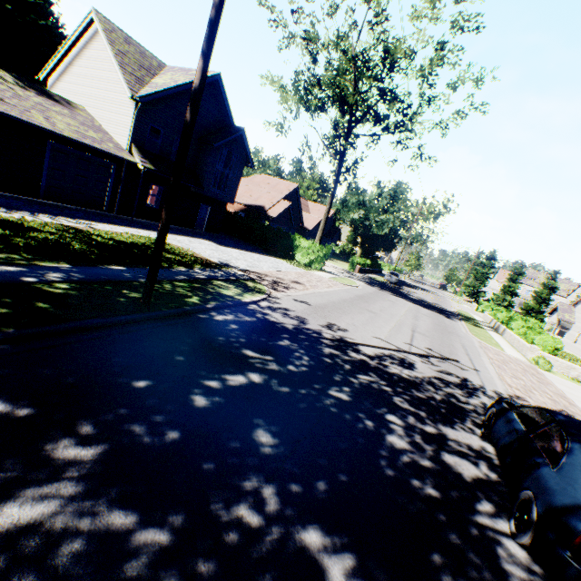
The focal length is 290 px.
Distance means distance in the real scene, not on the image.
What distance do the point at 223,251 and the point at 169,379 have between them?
15.2m

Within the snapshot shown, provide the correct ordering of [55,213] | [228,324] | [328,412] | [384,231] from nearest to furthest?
[328,412] < [228,324] < [55,213] < [384,231]

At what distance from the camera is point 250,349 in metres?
7.05

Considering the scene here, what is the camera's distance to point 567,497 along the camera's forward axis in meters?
3.66

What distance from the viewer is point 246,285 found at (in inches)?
485

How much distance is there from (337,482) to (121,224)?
16.9 m

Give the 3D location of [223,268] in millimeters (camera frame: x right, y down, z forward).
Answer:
(-3228, -1076, 14055)

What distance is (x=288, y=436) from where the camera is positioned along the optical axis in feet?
15.1

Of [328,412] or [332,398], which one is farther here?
[332,398]

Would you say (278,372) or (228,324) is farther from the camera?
(228,324)

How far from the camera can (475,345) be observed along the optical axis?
1752 cm

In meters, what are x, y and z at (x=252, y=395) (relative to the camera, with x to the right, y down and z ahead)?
(-0.69, 1.92, 5.32)

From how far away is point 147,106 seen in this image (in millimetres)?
17797

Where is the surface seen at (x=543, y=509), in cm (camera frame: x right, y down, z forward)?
(332, 288, 381)

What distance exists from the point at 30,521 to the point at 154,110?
70.7 ft

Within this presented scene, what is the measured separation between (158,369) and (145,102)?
1901 centimetres

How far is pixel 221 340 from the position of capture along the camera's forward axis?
6.96 meters

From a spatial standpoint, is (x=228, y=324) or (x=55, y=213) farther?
(x=55, y=213)

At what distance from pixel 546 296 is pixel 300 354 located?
6943 centimetres

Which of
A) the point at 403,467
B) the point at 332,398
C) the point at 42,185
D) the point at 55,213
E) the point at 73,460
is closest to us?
the point at 73,460

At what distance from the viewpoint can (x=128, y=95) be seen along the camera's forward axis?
55.2 ft

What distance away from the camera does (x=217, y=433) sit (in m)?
4.17

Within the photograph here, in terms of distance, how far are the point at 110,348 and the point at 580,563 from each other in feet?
23.2
